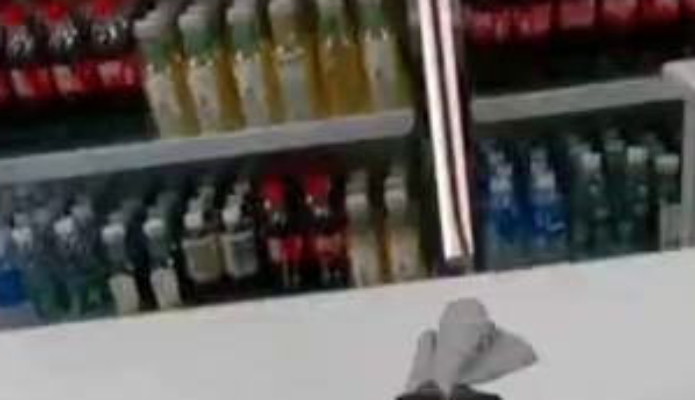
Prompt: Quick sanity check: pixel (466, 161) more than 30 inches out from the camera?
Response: yes

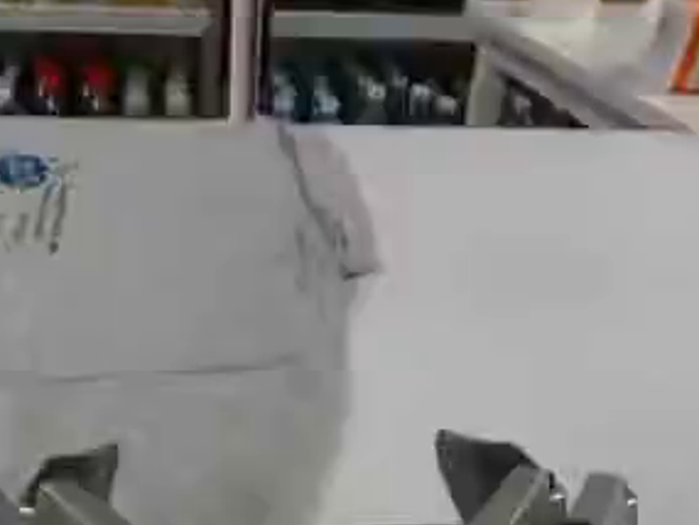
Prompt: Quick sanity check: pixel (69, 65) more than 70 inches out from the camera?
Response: no

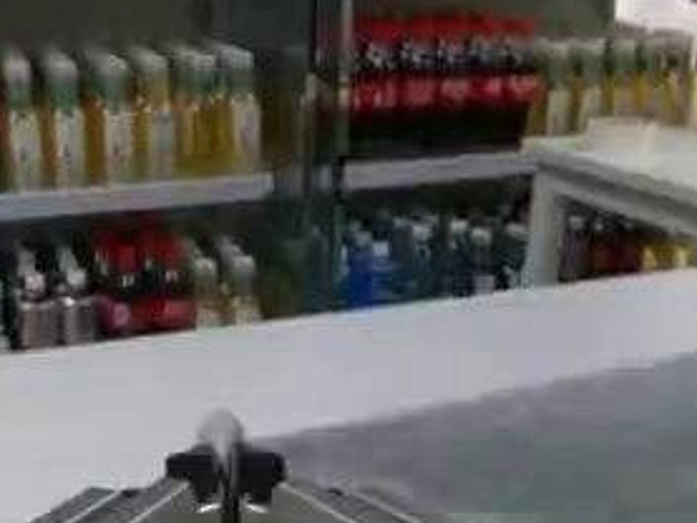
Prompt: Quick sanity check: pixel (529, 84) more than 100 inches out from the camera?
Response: no

